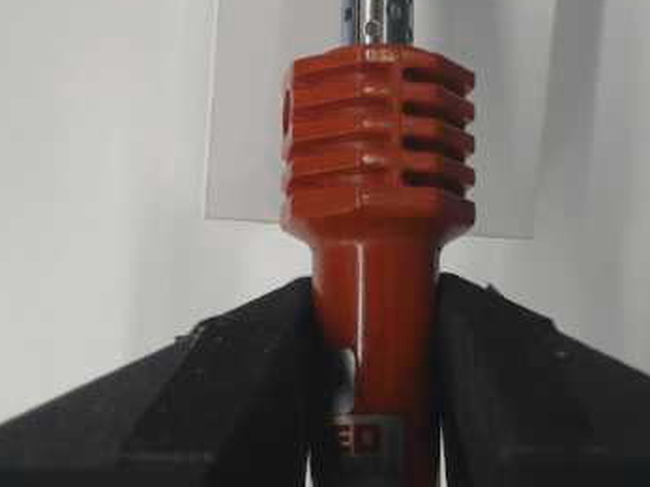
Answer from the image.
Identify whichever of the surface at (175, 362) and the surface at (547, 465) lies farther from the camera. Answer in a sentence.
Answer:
Between the surface at (175, 362) and the surface at (547, 465), the greater distance from the camera belongs to the surface at (175, 362).
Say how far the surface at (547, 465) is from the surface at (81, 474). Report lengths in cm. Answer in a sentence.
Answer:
From the surface at (547, 465) to the surface at (81, 474) it is 3.1 centimetres.
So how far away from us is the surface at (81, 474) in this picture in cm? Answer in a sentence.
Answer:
In camera coordinates, the surface at (81, 474) has a depth of 8.0 centimetres.
